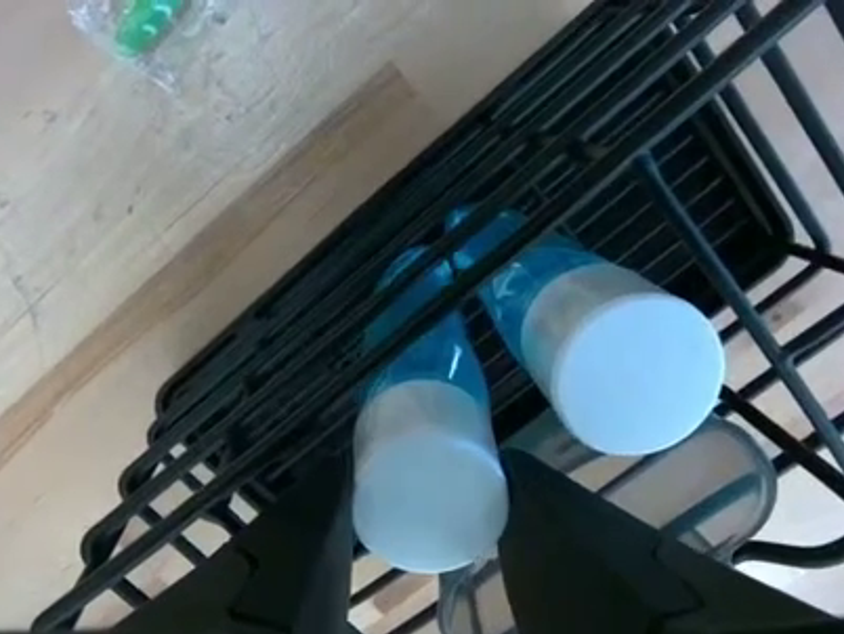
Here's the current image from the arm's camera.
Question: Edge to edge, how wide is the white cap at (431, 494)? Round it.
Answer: 2 centimeters

